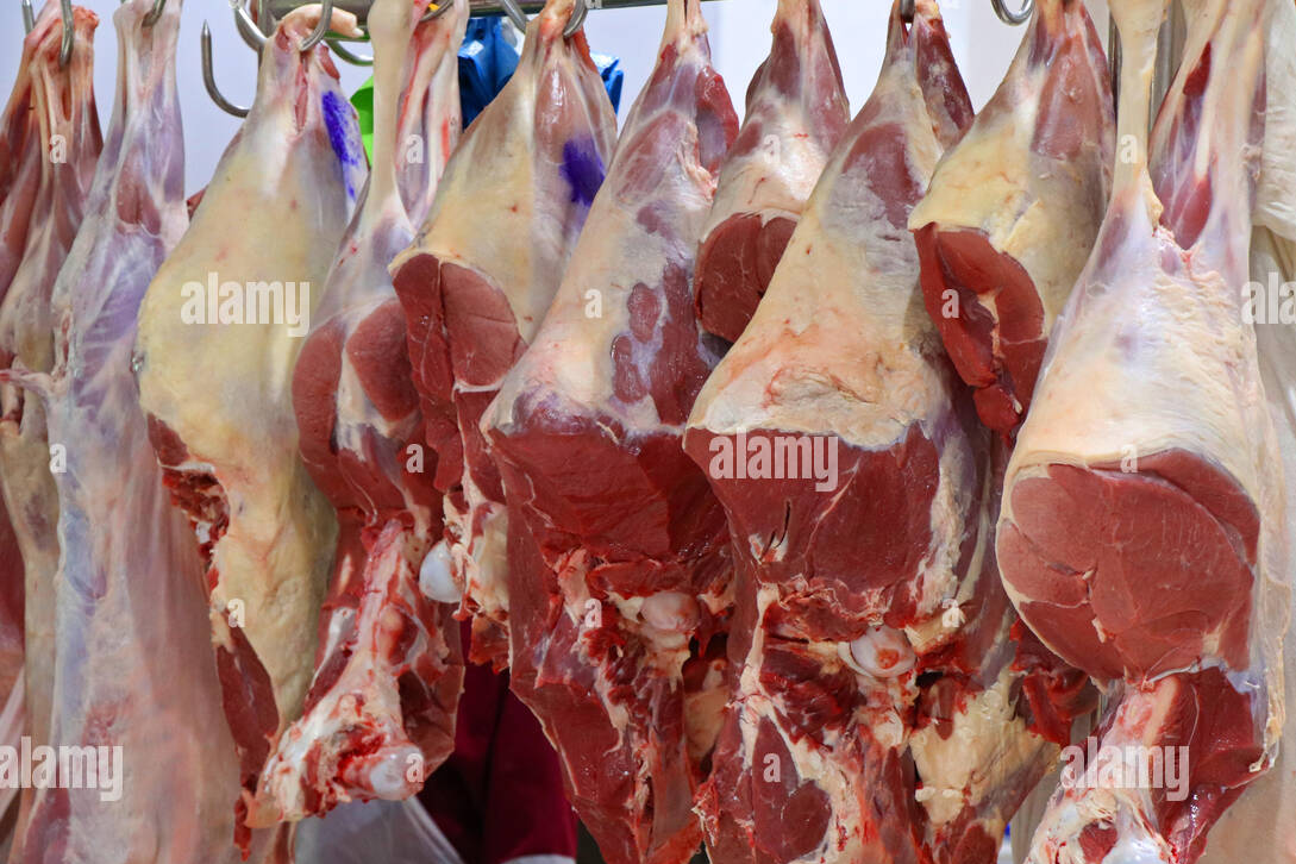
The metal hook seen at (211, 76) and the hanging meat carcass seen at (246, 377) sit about 23 centimetres from each other.
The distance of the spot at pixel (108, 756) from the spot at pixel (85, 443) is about 21 centimetres.
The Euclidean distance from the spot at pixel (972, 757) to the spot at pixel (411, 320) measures 43 centimetres.
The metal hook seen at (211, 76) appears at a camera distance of 169 centimetres.
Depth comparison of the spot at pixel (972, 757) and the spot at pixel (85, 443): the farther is the spot at pixel (85, 443).
